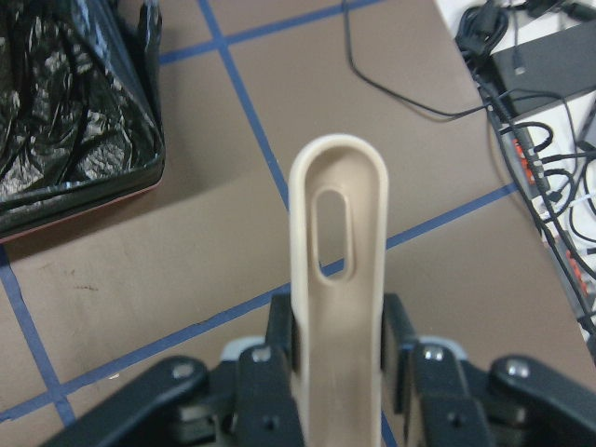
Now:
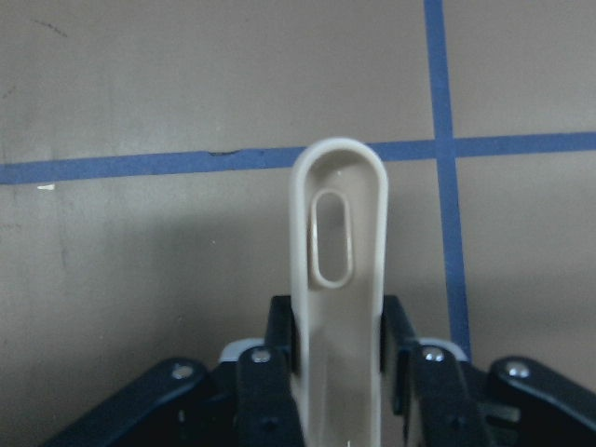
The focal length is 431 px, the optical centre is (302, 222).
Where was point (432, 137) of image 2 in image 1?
hidden
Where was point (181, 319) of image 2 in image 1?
out of view
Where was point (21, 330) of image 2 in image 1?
out of view
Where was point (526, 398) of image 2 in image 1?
on the gripper
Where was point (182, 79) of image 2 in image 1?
[156, 320]
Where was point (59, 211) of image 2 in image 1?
hidden
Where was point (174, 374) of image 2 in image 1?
on the gripper
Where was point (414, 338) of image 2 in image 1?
on the gripper
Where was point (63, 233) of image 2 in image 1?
hidden
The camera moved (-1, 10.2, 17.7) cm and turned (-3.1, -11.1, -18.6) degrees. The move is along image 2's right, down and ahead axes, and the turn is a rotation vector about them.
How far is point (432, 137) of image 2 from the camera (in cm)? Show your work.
Match in image 1: hidden, so can't triangulate
Estimated depth ≈ 21.7 cm
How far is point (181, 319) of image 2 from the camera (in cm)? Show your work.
Match in image 1: out of view, so can't triangulate
Estimated depth ≈ 20.4 cm
